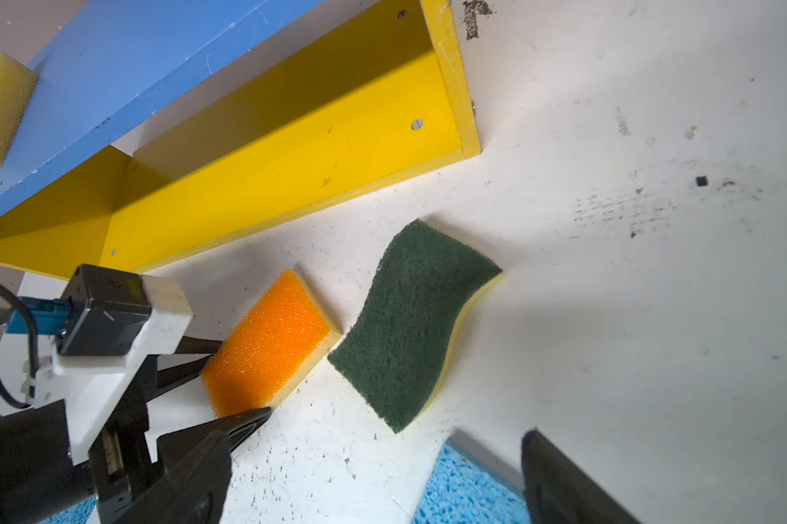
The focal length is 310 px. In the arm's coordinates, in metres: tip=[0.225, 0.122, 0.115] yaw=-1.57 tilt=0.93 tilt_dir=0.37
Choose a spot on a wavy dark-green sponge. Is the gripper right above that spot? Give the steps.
Wavy dark-green sponge: pixel (408, 328)
Spot straight below the gripper: (454, 426)
Gap right in the picture ≈ -0.019 m
Gap up in the picture ≈ 0.052 m
Picture right, in the arm's axes = (cos(yaw), sin(yaw)) = (cos(-1.57), sin(-1.57)) = (0.001, -1.000)
Picture up, in the arm's axes = (-sin(yaw), cos(yaw)) = (1.000, 0.001)
Move = gap right × picture right + gap up × picture up = -0.019 × (0.001, -1.000) + 0.052 × (1.000, 0.001) = (0.052, 0.019) m
New position = tip + move = (0.225, 0.122) + (0.052, 0.019) = (0.277, 0.141) m
Length of the move = √(0.052² + 0.019²) = 0.055 m
Lined up (within 0.02 m)? 0.055 ≥ 0.02, so no
